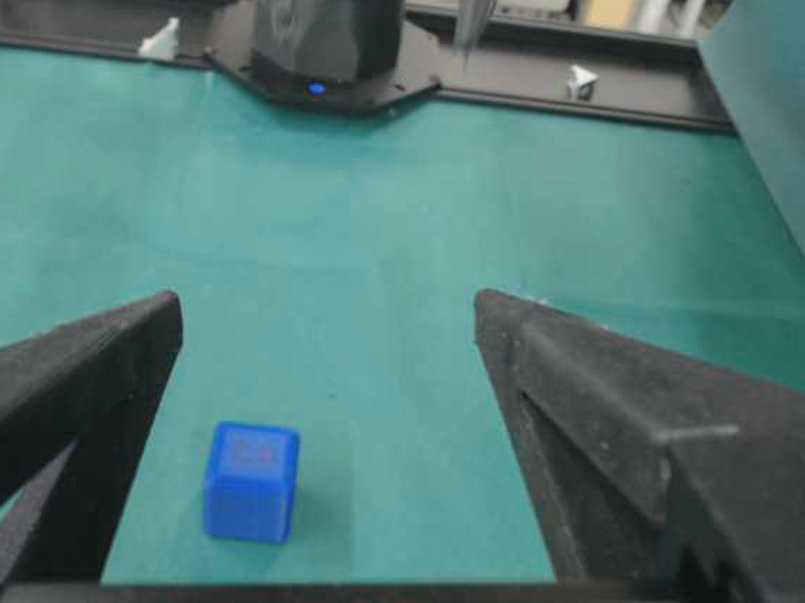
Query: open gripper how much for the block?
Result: 0.040 metres
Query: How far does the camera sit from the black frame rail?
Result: 0.868 metres
